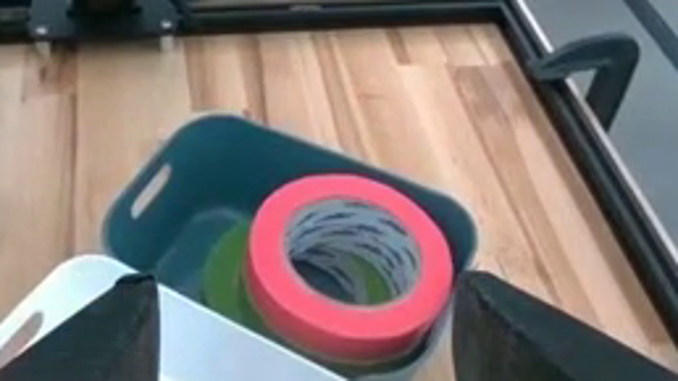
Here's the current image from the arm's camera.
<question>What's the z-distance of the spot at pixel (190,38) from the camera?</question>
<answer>Close to 751 millimetres.</answer>
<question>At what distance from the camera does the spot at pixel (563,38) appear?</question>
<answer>2344 millimetres or so.</answer>
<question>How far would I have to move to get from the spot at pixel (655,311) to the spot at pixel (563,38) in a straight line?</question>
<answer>They're about 1845 millimetres apart.</answer>
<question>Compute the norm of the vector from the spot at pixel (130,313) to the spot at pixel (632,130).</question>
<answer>Best guess: 2151 millimetres.</answer>
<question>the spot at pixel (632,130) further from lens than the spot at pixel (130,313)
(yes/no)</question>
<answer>Yes.</answer>
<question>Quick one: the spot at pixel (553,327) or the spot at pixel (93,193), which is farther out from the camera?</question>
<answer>It would be the spot at pixel (93,193).</answer>
